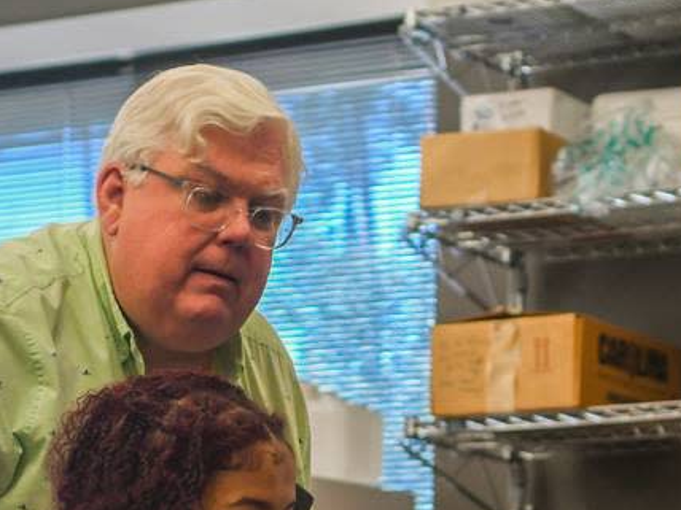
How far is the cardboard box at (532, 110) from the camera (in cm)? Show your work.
Opposite edges: (459, 105), (590, 116)
True span ≈ 26.4 cm
Span in the image = sqrt((590 - 459)^2 + (116 - 105)^2) = 131 px
Focal length ≈ 2250 px
Distance = focal length * true span / span in the image = 2250 * 26.4 / 131 = 453.4 cm
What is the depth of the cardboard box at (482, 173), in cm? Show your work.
Opposite edges: (420, 172), (554, 163)
True span ≈ 26.8 cm
Span in the image = sqrt((554 - 420)^2 + (172 - 163)^2) = 134 px
Distance = focal length * true span / span in the image = 2250 * 26.8 / 134 = 450.0 cm
